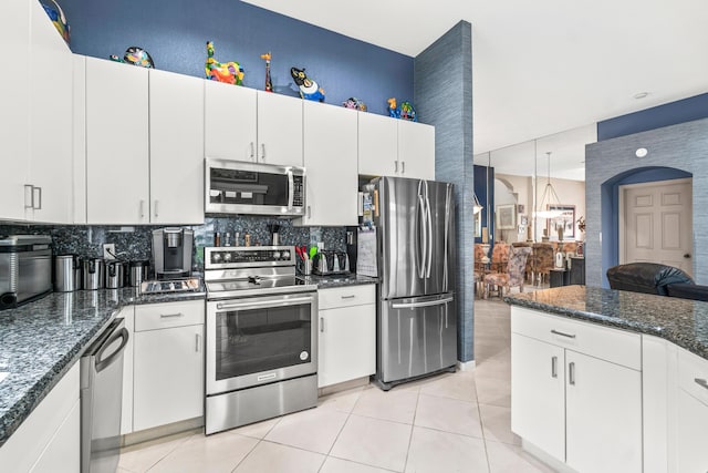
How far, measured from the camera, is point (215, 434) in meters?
2.05

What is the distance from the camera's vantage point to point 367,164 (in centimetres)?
296

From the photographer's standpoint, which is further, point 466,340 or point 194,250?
point 466,340

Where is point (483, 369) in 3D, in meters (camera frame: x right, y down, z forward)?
(1.19, 1.21, 3.06)

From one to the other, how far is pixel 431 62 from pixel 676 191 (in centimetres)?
472

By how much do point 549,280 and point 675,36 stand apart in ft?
18.5

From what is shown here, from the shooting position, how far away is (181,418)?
6.52ft

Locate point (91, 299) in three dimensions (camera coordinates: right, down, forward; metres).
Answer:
(-1.41, 0.34, 1.79)

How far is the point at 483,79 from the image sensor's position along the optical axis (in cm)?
412

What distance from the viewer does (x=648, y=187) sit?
547cm

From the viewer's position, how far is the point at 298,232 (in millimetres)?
2988

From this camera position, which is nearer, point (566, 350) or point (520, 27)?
point (566, 350)

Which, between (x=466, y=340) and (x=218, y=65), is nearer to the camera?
(x=218, y=65)

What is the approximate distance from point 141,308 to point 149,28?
206cm

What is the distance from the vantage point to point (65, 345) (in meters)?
1.08

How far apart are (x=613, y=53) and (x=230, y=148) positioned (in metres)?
4.03

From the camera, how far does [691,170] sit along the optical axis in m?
4.54

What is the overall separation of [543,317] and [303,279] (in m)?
1.59

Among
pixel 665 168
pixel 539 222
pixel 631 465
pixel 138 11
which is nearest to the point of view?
pixel 631 465

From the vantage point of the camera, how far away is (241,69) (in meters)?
2.77

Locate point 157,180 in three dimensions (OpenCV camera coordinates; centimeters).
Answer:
(-129, -37, 220)

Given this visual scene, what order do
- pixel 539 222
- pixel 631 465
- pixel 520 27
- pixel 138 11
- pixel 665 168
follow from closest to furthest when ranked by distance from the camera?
1. pixel 631 465
2. pixel 138 11
3. pixel 520 27
4. pixel 665 168
5. pixel 539 222

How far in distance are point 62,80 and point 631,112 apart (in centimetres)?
700
